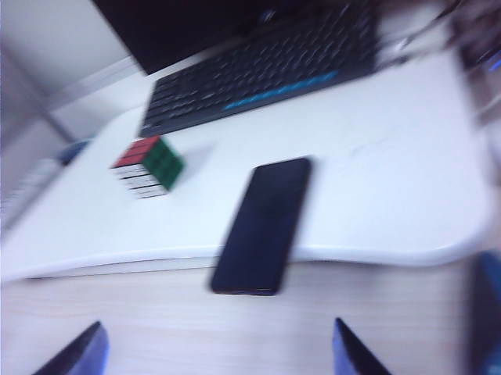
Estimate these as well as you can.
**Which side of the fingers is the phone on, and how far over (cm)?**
Just about 1.2 centimetres right.

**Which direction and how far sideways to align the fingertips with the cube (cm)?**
Best guess: 13.0 centimetres left.

